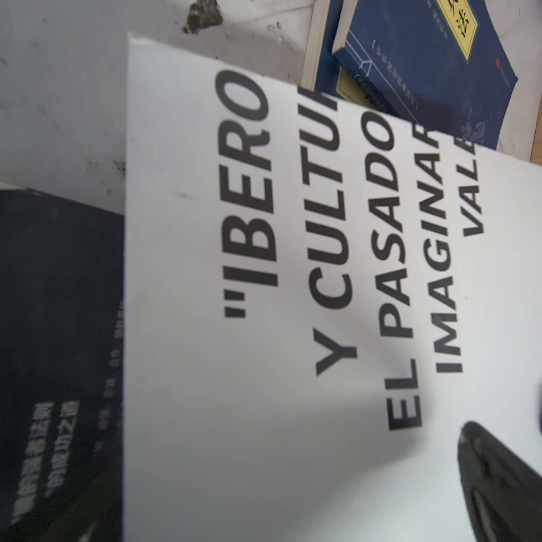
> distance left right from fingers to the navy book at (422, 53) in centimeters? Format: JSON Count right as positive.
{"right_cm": 7.5}
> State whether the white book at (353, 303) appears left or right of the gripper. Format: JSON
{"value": "right"}
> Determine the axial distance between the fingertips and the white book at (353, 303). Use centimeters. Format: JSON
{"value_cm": 1.8}
